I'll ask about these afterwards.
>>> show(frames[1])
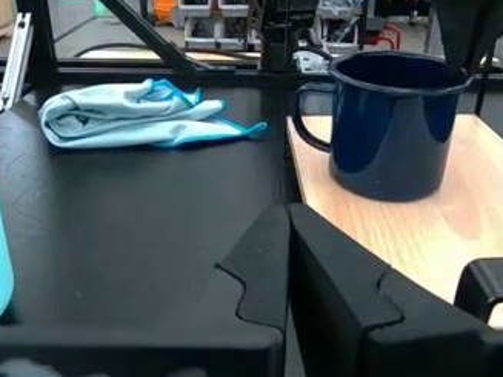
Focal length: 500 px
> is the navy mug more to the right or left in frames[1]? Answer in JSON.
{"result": "right"}
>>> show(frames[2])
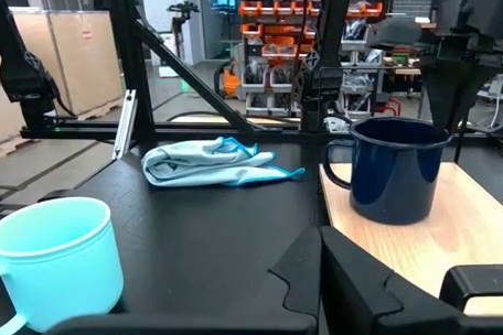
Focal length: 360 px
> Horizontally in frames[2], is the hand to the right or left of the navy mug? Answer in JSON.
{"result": "left"}
